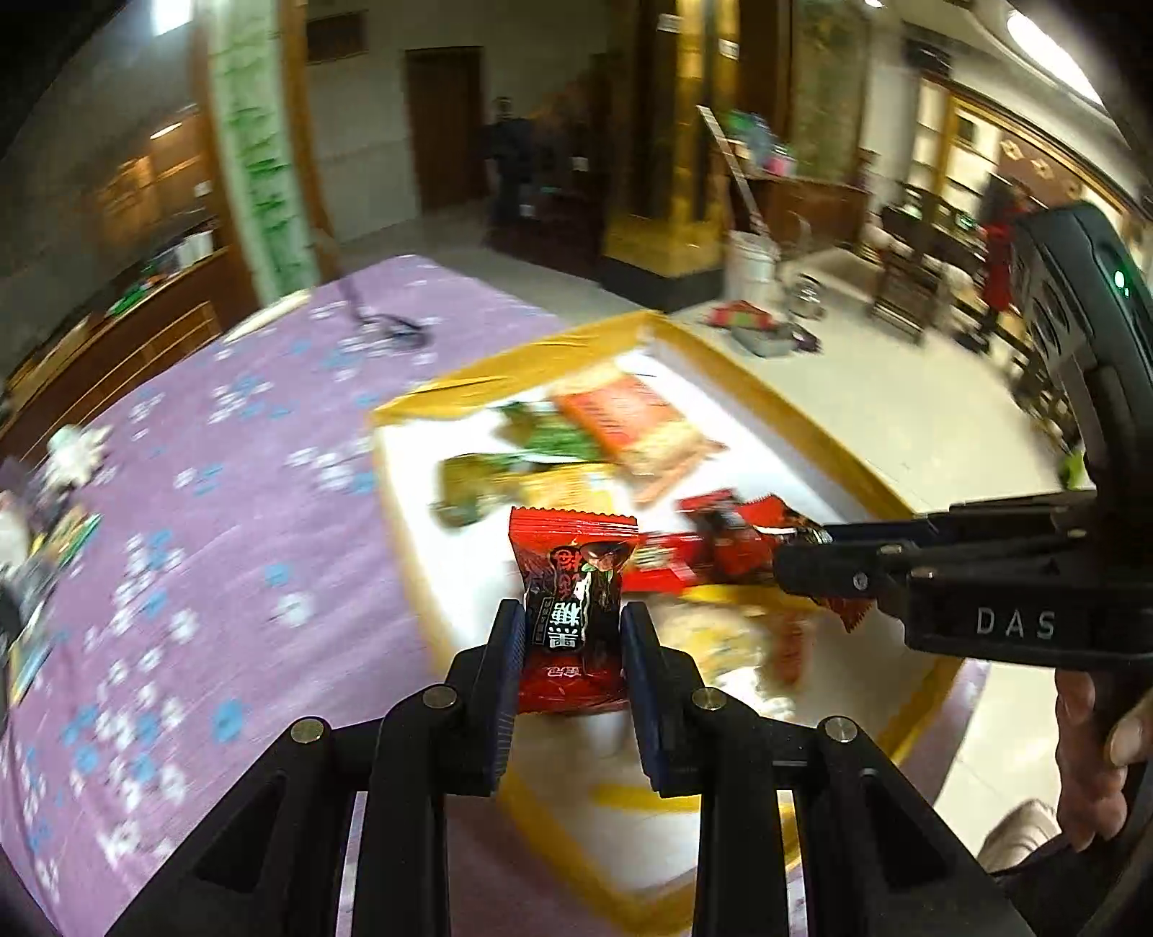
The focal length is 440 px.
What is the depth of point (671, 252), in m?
1.825
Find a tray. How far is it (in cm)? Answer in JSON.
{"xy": [574, 788], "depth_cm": 15.8}
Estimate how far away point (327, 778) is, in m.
0.056
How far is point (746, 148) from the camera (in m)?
1.569
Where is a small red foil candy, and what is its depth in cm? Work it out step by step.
Location: (570, 554)
Opposite edges: (573, 512), (573, 711)
Size in pixels = 711 - 512 = 199 px
True size ~ 5.6 cm
Distance from the camera = focal length * true size / size in pixels = 440 * 5.6 / 199 = 12.4 cm
